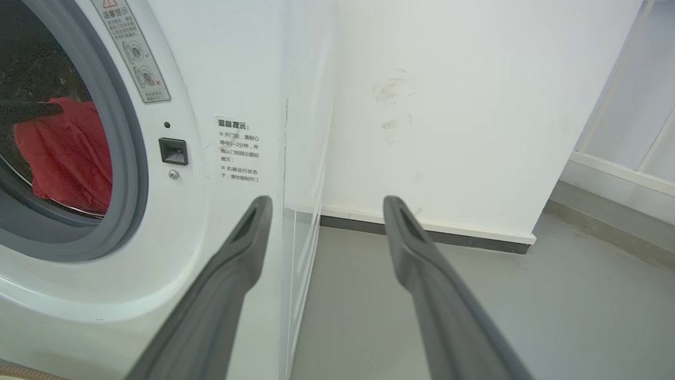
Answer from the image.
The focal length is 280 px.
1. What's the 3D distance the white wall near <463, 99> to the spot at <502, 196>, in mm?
It comes to 327 mm.
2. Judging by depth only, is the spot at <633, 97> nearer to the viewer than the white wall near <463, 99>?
nope
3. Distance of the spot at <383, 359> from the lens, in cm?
Estimated at 59.2 cm.
